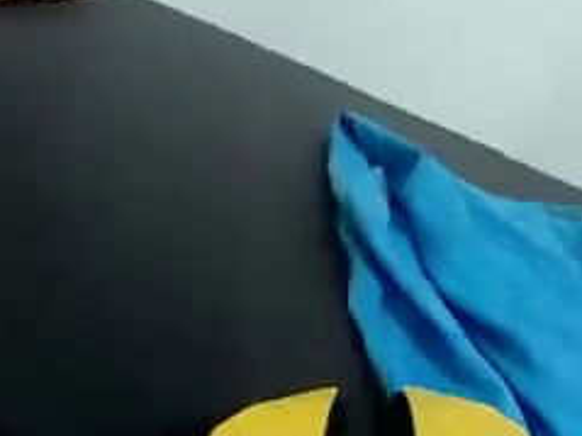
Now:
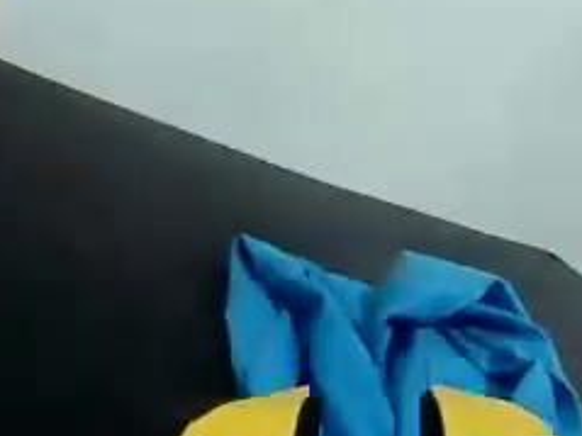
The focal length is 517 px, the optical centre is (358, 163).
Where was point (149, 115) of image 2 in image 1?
[245, 39]
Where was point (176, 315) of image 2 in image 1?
[281, 163]
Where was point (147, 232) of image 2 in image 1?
[254, 111]
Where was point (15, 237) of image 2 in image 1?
[148, 96]
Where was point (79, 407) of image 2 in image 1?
[207, 200]
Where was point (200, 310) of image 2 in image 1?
[301, 164]
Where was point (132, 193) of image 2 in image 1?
[239, 86]
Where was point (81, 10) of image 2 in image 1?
out of view
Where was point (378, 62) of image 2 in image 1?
[452, 2]
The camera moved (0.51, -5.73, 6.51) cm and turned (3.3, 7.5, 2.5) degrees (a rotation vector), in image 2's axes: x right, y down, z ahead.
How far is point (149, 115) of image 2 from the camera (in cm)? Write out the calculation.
In image 1: (245, 39)
Lens distortion: too large to triangulate
Depth ≈ 53.0 cm
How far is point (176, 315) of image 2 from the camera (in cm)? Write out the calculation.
In image 1: (281, 163)
Lens distortion: too large to triangulate
Depth ≈ 24.9 cm
